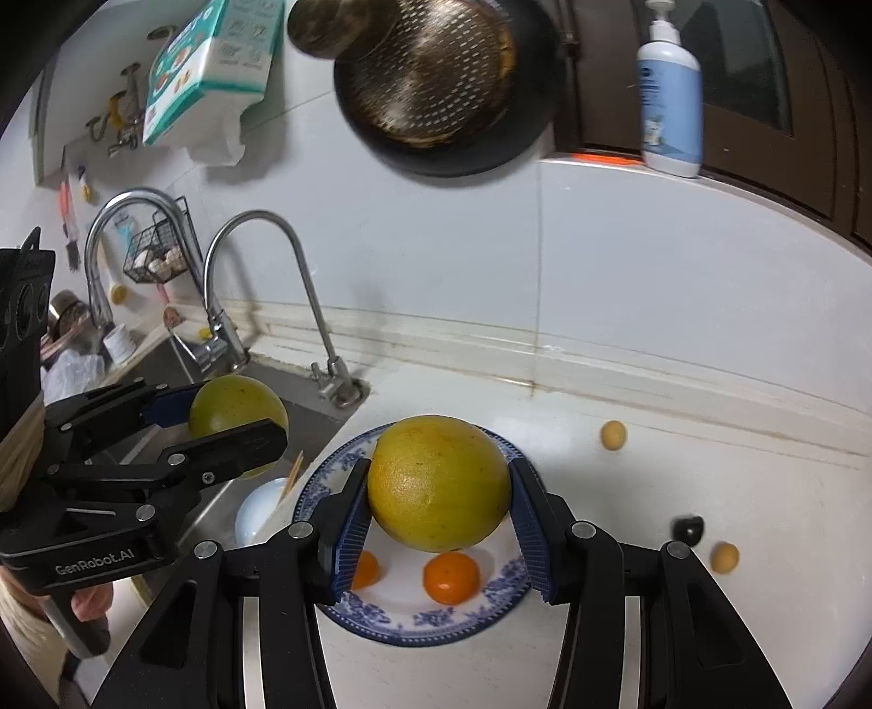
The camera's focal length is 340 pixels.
To bring the plate @ x=395, y=611 to the small tan round fruit @ x=613, y=434, should the robot move it toward the left or the right side of the image? -> right
Is the width of the yellow fruit @ x=440, y=483 under 10 cm? Reply YES or NO. -> YES
what's the camera-frame offset from the yellow fruit @ x=440, y=483 to the plate @ x=395, y=611 (left/right, up/down, forward/back)? -> left: 3.3 cm, then down: 13.9 cm, then forward: 10.2 cm
When the small tan round fruit @ x=613, y=434 is moved over to the yellow fruit @ x=440, y=483, does it end up farther from the camera or closer to it? -> closer
With respect to the image's vertical axis, is the plate @ x=395, y=611 displaced down or up from the small tan round fruit @ x=613, y=434? -> down
